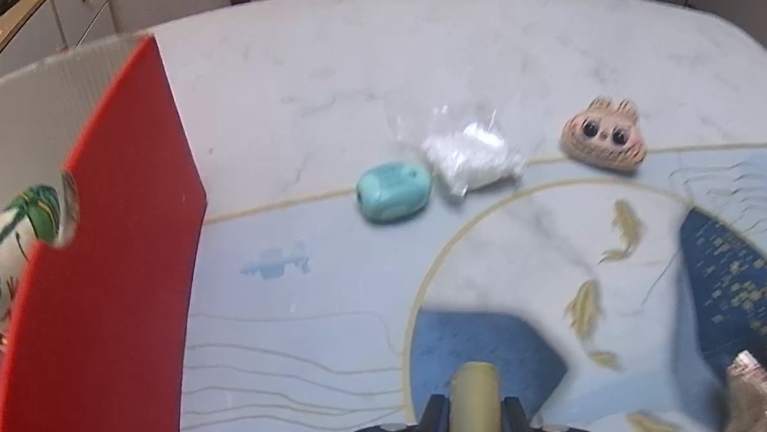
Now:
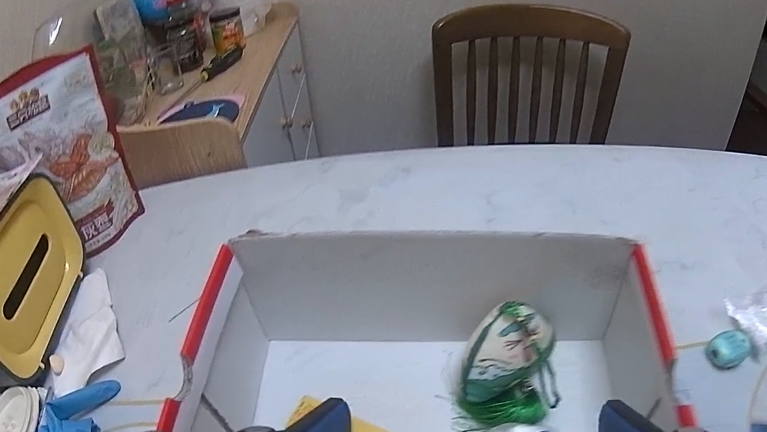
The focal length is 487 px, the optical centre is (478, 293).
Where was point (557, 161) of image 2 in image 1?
[260, 13]
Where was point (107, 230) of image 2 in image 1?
out of view
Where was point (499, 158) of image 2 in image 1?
[195, 24]
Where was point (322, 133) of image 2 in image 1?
hidden
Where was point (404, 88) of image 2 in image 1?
out of view
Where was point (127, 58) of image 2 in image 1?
out of view
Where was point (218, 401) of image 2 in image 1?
out of view
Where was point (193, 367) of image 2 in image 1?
out of view
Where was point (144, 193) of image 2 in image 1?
out of view
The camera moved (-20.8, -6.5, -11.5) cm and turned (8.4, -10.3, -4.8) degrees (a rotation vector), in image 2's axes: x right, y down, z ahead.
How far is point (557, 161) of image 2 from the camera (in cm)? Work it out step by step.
In image 1: (260, 13)
Lens distortion: too large to triangulate
Estimated depth: about 55.3 cm
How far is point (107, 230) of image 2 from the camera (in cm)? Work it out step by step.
In image 1: out of view, so can't triangulate
Estimated depth: about 42.3 cm
